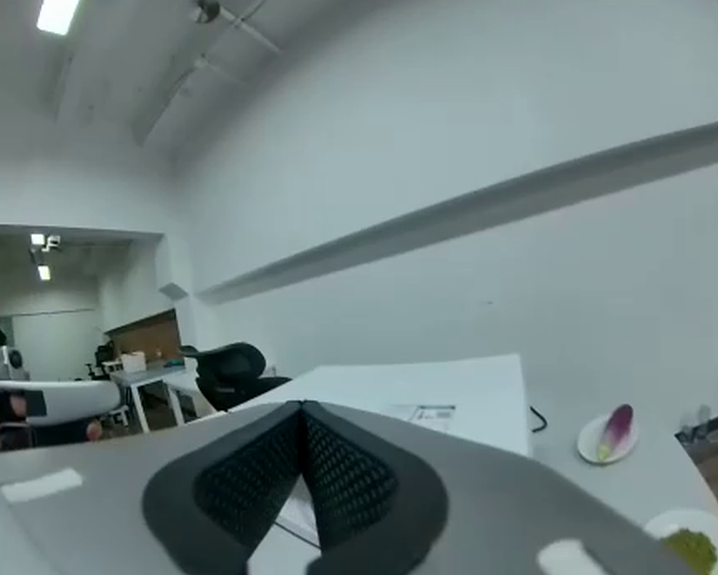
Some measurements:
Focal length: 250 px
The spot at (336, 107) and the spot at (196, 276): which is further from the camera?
The spot at (196, 276) lies farther out.

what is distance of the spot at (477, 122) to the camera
Somewhere near 3.3 ft.

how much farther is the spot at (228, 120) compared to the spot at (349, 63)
Something like 1.7 ft.

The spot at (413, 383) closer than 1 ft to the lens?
No

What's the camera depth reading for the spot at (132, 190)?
Its depth is about 5.6 ft.

